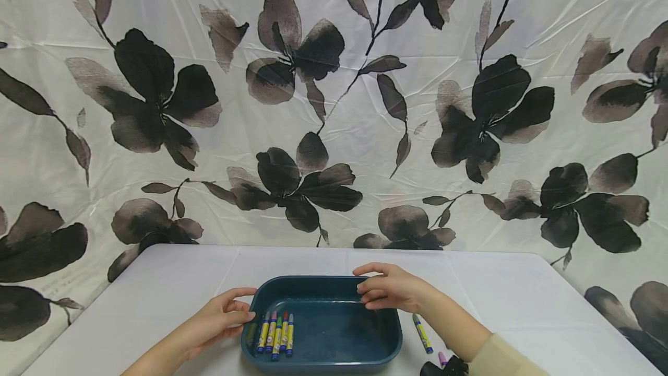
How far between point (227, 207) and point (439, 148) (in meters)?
0.484

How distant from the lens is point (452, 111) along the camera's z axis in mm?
478

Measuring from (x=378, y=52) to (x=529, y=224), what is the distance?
567 mm

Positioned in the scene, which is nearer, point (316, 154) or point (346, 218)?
point (316, 154)

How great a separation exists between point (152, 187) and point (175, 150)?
129 millimetres

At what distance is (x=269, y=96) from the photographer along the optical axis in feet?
1.480

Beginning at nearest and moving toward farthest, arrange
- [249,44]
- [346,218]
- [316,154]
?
[249,44] → [316,154] → [346,218]

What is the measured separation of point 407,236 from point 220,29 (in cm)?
59.4

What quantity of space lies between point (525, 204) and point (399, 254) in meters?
0.322

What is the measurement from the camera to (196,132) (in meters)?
0.493

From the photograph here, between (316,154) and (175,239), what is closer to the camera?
(316,154)

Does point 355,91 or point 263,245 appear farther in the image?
point 263,245

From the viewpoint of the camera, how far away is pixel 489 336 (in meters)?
0.300

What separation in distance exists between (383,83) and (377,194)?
10.06 inches

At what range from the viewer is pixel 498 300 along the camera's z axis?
0.525 metres

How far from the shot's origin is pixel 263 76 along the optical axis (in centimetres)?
43.1

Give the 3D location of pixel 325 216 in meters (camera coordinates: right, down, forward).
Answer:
(-0.040, 0.077, 0.599)

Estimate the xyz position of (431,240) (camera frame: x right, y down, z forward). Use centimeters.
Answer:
(22.7, 15.2, 64.9)

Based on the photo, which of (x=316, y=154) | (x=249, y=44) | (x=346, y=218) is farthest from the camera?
(x=346, y=218)

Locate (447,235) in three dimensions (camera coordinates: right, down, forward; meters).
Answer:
(0.264, 0.138, 0.642)

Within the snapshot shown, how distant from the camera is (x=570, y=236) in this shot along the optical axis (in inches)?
23.46

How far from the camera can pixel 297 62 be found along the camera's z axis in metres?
0.426

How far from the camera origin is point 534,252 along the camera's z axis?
26.25 inches
